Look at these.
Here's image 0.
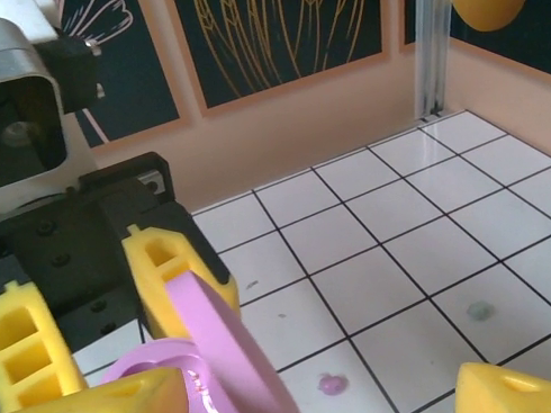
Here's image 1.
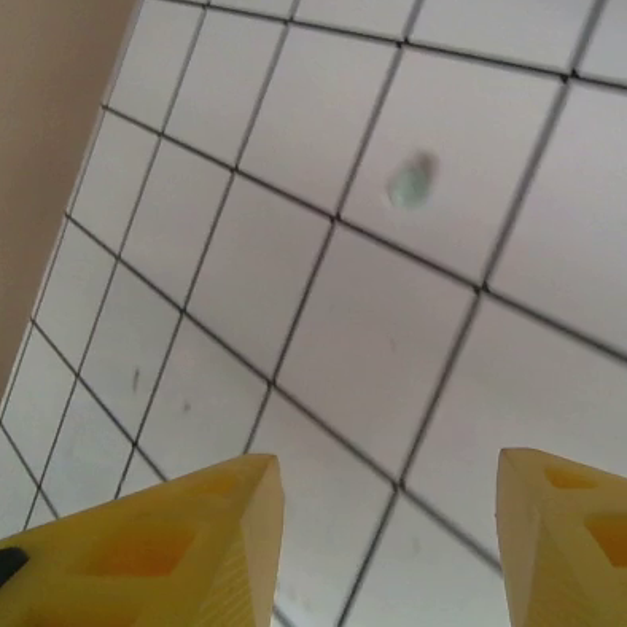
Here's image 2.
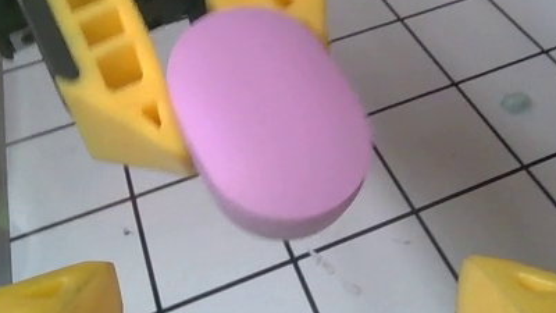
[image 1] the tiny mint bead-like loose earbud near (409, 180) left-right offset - right 0.014 m
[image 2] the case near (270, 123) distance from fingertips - 0.039 m
